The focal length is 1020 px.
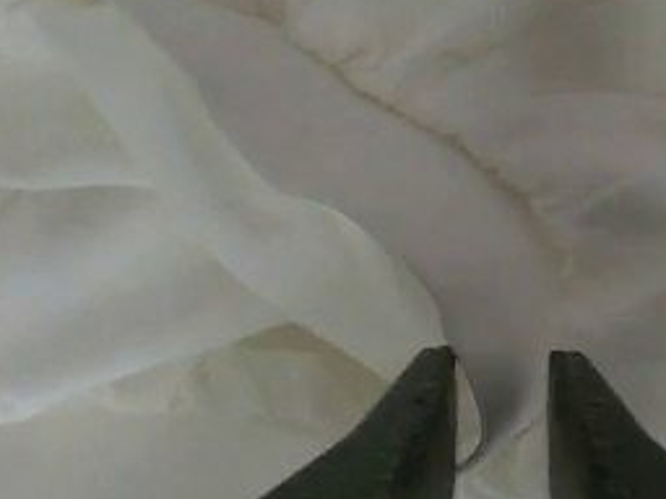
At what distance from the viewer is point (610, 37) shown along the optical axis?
0.581 ft

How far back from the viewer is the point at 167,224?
0.673 ft

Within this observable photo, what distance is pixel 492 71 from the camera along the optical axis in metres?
0.183

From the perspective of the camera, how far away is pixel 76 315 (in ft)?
0.699

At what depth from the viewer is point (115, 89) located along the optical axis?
20.0 centimetres

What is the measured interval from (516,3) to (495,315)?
56 mm

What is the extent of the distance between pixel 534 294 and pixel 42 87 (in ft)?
0.332

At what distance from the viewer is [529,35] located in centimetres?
17.9

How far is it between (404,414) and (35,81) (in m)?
0.118

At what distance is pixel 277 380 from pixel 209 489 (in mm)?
27

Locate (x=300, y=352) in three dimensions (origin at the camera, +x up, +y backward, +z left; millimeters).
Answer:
(-21, -210, 6)

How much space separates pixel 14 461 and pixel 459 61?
5.14 inches

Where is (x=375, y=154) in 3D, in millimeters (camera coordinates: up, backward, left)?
(17, -192, -8)

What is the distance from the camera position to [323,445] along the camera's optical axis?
20.9 centimetres

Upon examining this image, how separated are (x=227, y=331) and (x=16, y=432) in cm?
6.1

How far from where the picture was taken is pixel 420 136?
193 mm

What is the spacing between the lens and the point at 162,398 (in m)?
0.224

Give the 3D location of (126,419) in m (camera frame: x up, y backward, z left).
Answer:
(-0.037, -0.227, 0.044)
